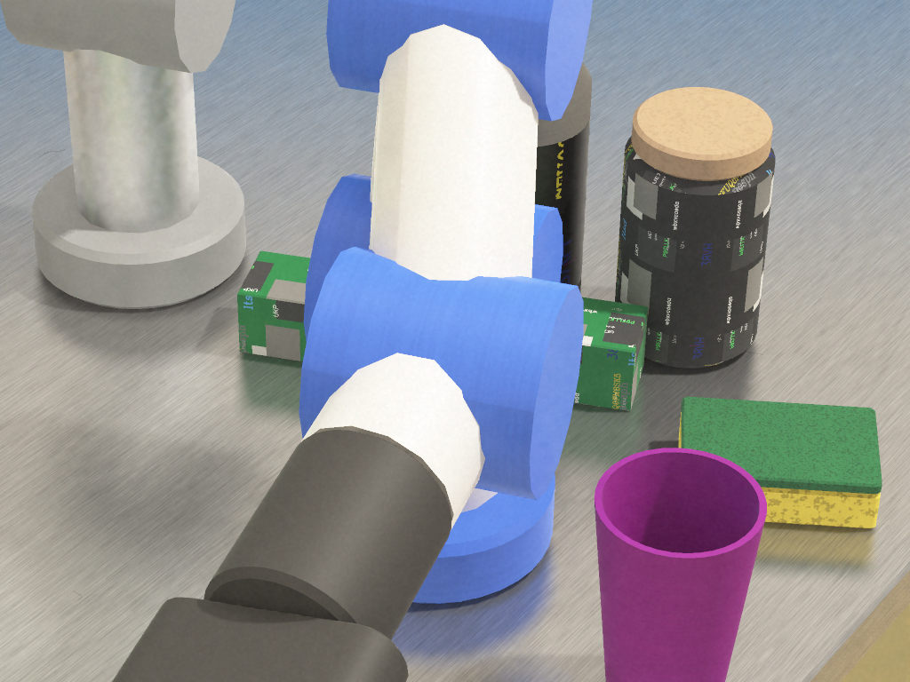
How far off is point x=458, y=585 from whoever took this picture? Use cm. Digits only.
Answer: 110.0
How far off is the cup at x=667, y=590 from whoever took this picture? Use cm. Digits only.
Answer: 98.5
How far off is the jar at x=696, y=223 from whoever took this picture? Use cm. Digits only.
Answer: 119.8
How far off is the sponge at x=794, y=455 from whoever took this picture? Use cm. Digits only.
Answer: 115.6
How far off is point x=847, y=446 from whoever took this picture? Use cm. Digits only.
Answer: 116.2
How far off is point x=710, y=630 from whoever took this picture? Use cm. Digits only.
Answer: 100.5
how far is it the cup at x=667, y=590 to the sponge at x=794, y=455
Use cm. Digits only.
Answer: 19.1
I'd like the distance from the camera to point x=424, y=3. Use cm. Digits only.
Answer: 98.8
